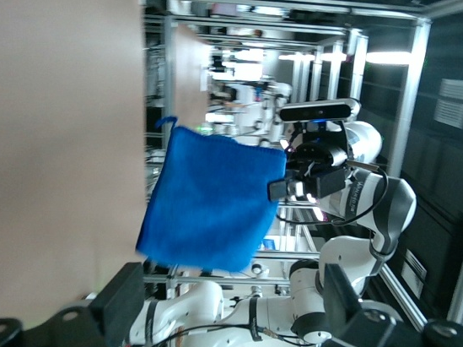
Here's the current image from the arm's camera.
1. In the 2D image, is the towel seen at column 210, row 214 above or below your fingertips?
Above.
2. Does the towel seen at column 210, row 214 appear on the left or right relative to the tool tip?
Left.
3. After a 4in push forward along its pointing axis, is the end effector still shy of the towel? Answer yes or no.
Yes.
